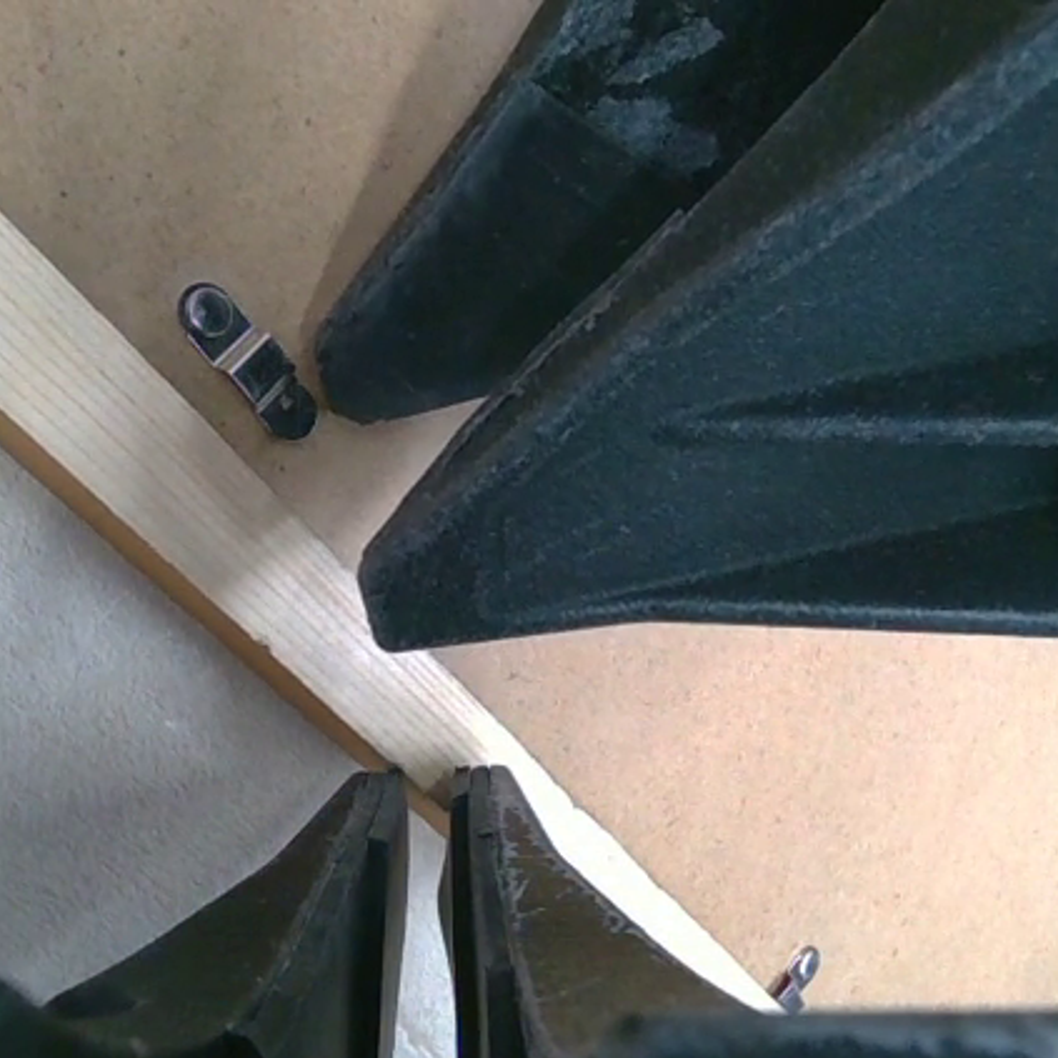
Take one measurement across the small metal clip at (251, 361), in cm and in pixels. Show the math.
True size: about 2.3 cm
Opposite edges: (187, 290), (312, 430)
Size in the image = sqrt((312 - 187)^2 + (430 - 290)^2) = 188 px
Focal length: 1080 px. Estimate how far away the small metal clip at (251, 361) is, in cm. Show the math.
Depth = focal length * true size / size in the image = 1080 * 2.3 / 188 = 13.2 cm
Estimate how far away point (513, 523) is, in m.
0.099
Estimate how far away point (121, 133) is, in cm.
12.4
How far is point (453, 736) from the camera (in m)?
0.150
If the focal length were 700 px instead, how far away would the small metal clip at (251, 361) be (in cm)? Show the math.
Depth = focal length * true size / size in the image = 700 * 2.3 / 188 = 8.6 cm
